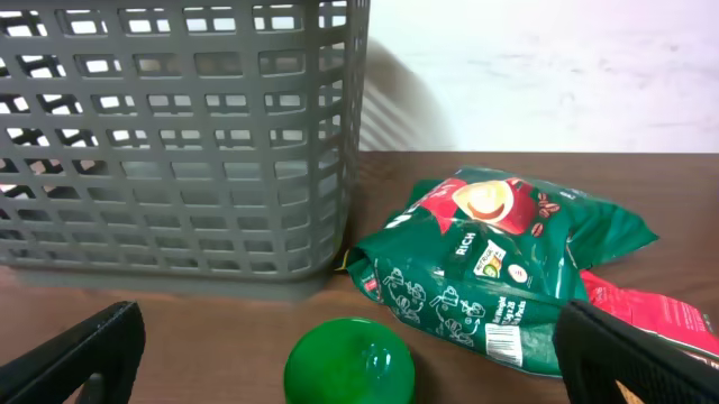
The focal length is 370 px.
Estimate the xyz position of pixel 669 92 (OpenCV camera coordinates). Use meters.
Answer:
(0.466, -0.161, 0.537)

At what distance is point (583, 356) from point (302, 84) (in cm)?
17.1

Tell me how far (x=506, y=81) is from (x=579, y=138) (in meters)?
0.160

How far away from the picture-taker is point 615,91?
0.542 m

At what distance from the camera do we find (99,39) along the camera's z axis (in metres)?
0.190

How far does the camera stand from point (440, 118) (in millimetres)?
586

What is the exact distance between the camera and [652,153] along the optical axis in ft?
1.923

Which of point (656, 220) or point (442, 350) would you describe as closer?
point (442, 350)

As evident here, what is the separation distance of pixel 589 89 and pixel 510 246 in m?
0.414

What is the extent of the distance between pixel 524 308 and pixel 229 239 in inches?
8.55

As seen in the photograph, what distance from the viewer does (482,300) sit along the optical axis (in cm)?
25.1

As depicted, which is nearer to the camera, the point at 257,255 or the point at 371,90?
the point at 257,255

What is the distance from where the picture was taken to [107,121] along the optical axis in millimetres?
215

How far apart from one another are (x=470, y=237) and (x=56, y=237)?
33.5 cm

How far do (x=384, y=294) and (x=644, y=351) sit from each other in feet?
0.815

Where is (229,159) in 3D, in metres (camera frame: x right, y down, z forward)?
(-0.079, -0.025, 0.228)

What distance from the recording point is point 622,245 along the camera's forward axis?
297 millimetres

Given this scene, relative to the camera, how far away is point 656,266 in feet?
1.172

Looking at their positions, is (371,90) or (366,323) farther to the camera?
(371,90)

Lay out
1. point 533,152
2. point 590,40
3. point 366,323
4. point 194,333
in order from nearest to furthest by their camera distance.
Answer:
point 366,323 < point 194,333 < point 590,40 < point 533,152

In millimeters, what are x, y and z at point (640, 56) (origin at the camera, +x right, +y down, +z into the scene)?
(406, -205, 515)

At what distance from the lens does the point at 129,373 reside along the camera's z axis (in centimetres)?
8.9

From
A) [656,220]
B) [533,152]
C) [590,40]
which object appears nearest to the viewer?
[656,220]
